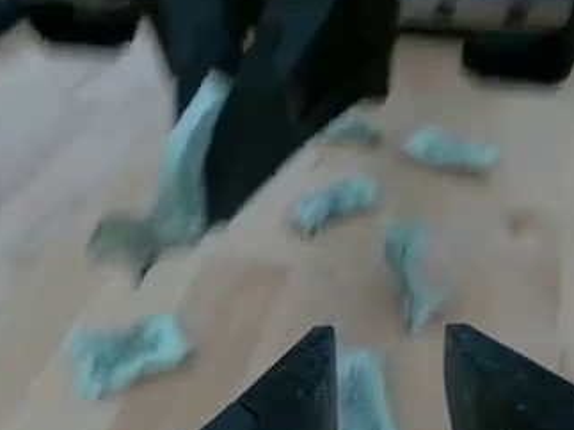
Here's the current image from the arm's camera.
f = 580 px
To keep clear of the sachets at (125, 352), which way should the gripper head, left or right, from the camera's view? right
After spinning the image half a turn, is the pale green sachet at (191, 157) on the left-hand side? no
After mirroring the image top-to-bottom, is the sachets at (125, 352) on the right or left side? left
